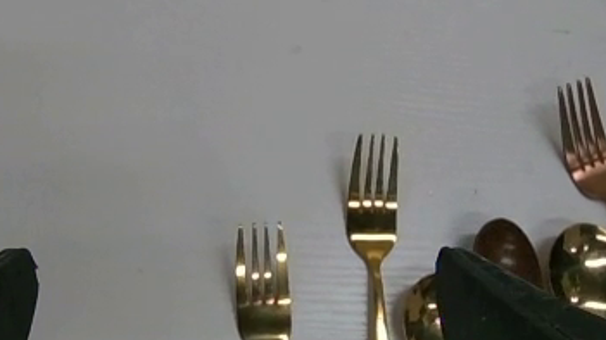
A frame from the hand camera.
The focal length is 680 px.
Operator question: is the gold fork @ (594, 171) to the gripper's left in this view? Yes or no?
no
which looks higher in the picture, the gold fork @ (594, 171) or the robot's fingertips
the gold fork @ (594, 171)
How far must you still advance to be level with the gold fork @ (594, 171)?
about 5.3 in
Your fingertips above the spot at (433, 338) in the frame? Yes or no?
yes
